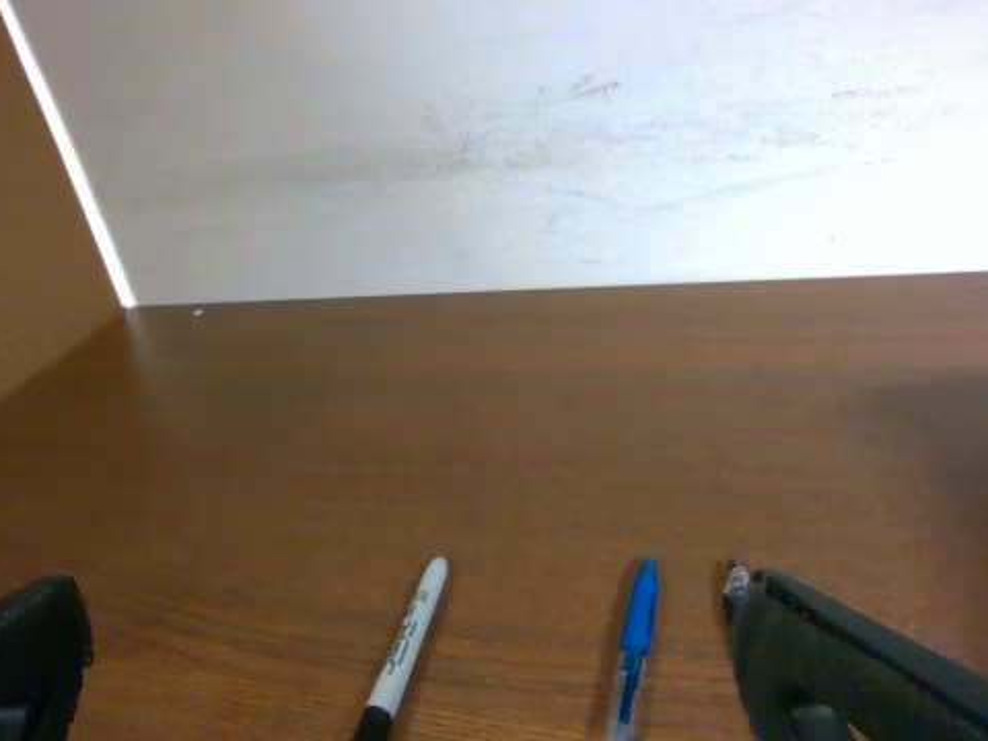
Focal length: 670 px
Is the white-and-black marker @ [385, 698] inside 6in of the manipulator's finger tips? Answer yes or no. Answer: No
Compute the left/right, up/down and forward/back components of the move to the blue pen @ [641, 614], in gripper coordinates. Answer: Right: 3.7in, then down: 5.7in, then forward: 5.5in
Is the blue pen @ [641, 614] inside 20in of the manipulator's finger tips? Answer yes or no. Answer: Yes
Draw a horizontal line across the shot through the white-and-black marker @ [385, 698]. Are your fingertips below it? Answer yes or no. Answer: No
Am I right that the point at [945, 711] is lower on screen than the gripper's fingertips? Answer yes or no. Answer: Yes
